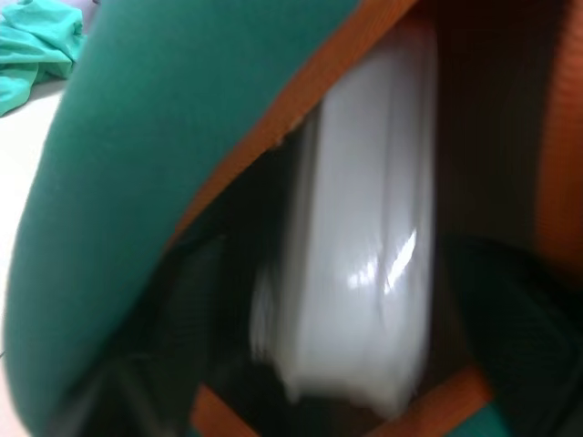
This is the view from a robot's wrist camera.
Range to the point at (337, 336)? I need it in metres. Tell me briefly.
From the viewpoint of this photo, the point at (337, 336) is 0.08 m away.
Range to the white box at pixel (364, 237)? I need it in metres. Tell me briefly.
From the viewpoint of this photo, the white box at pixel (364, 237) is 0.08 m away.
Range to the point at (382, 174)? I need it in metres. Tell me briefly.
From the viewpoint of this photo, the point at (382, 174) is 0.08 m away.
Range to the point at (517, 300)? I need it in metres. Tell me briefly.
From the viewpoint of this photo, the point at (517, 300) is 0.07 m away.
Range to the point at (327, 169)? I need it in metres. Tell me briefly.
From the viewpoint of this photo, the point at (327, 169) is 0.08 m away.
